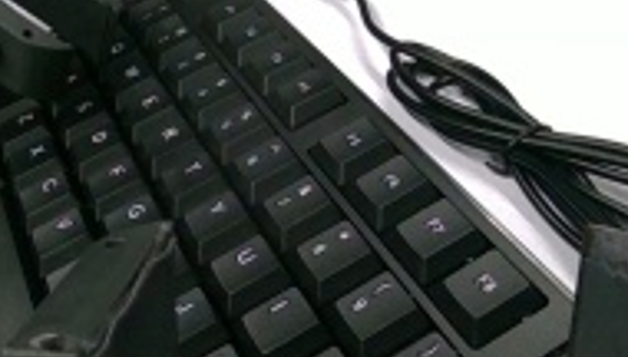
depth from camera for the spot at pixel 550,292 Answer: 6 in
The spot at pixel 54,44 is how far from the spot at pixel 431,295? Answer: 5 in
Which one is farther, camera-wise: the spot at pixel 388,94 or the spot at pixel 54,44? Answer: the spot at pixel 388,94
What's the distance between the spot at pixel 550,292 and the spot at pixel 196,133? Answer: 4 in
Who's closer to the camera, the spot at pixel 196,133 or the spot at pixel 583,193? Answer: the spot at pixel 583,193
Which is nearest the camera out of the spot at pixel 431,295 and the spot at pixel 318,153? Answer: the spot at pixel 431,295
